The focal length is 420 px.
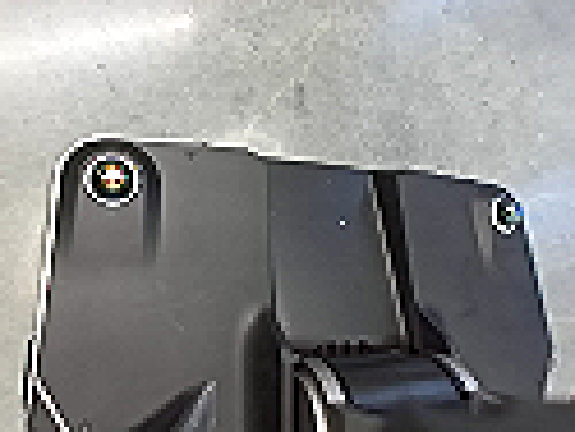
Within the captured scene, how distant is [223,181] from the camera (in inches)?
18.77

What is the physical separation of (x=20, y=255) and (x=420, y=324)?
23.90 inches

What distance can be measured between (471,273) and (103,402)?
0.481 meters

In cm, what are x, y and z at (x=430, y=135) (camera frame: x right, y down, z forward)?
(33.9, -19.2, 101.0)

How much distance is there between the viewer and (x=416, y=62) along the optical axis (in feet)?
3.375

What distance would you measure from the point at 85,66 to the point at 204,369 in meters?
0.597

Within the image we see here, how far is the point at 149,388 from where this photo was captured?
0.391 meters

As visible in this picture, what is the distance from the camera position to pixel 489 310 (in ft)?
1.911

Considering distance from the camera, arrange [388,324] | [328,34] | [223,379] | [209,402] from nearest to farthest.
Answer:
[209,402]
[223,379]
[388,324]
[328,34]

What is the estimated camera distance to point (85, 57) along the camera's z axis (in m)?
0.732

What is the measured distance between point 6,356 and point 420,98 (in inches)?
38.62

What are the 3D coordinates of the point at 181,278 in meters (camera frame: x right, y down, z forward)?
(-0.110, 0.064, 0.428)

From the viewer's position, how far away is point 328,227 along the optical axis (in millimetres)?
559

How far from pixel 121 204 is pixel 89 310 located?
10.8cm

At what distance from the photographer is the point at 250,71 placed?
855 mm

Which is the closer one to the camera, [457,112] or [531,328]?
[531,328]

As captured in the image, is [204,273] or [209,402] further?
[204,273]

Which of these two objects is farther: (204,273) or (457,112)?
(457,112)

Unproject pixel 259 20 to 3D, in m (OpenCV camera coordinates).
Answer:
(-0.059, -0.417, 0.887)

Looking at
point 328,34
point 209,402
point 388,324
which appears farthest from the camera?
point 328,34

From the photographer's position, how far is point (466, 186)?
629 millimetres

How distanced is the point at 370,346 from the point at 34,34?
74.6cm

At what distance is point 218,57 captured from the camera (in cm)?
83.3
